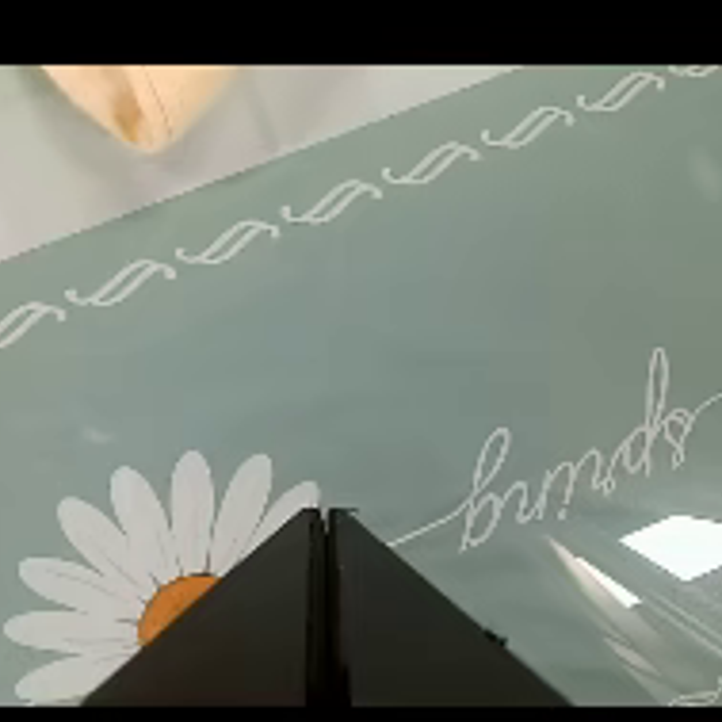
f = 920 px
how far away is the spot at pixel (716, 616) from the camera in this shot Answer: 35.3 centimeters
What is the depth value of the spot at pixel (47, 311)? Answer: 27.0 centimeters
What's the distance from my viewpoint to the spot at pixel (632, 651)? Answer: 34.5 centimeters
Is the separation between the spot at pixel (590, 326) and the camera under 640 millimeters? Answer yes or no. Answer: yes
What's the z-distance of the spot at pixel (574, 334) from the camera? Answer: 31.9 centimeters
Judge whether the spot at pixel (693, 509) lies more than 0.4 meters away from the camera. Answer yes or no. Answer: no
